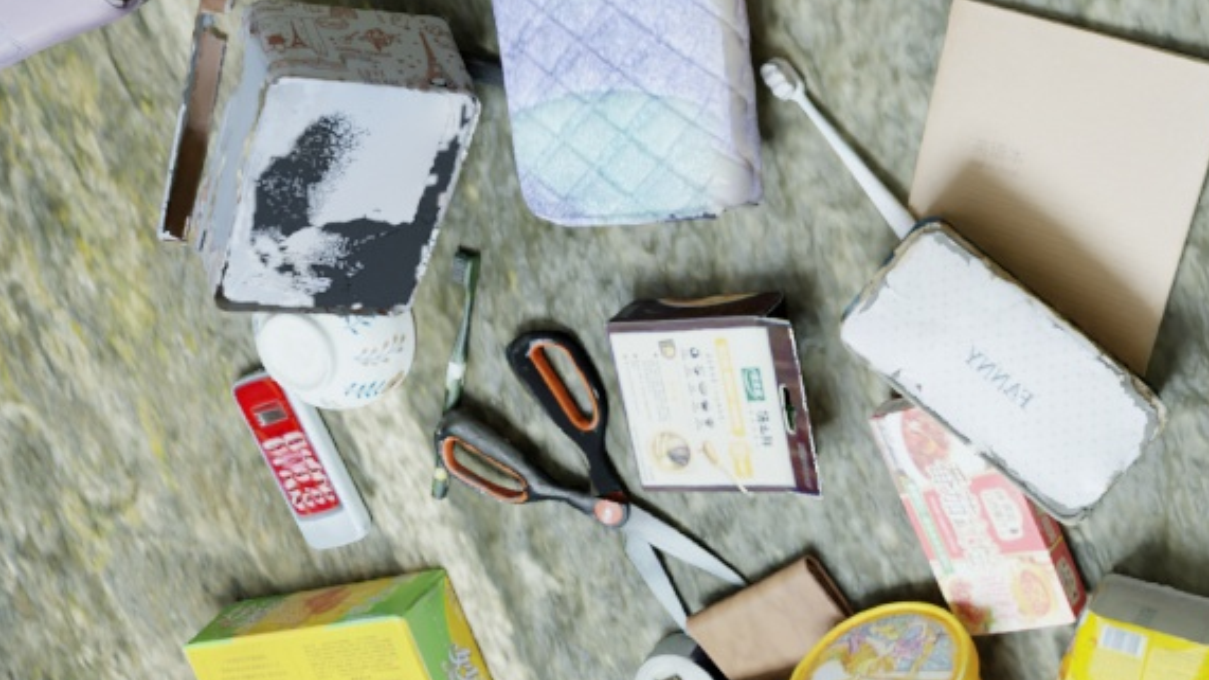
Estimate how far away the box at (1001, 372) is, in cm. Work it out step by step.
Opposite edges: (877, 272), (1126, 470)
Real size ≈ 17.0 cm
Size in pixels = √((1126 - 877)² + (470 - 272)²) = 318 px
Focal length ≈ 1940 px
Depth = focal length · real size / size in pixels = 1940 · 17.0 / 318 = 103.7 cm
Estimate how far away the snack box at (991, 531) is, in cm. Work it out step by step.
Opposite edges: (902, 397), (1011, 633)
Real size ≈ 15.0 cm
Size in pixels = √((1011 - 902)² + (633 - 397)²) = 260 px
Depth = focal length · real size / size in pixels = 1940 · 15.0 / 260 = 111.9 cm
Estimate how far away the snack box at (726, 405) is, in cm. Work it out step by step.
Opposite edges: (618, 392), (806, 392)
Real size ≈ 11.2 cm
Size in pixels = 806 - 618 = 188 px
Depth = focal length · real size / size in pixels = 1940 · 11.2 / 188 = 115.6 cm
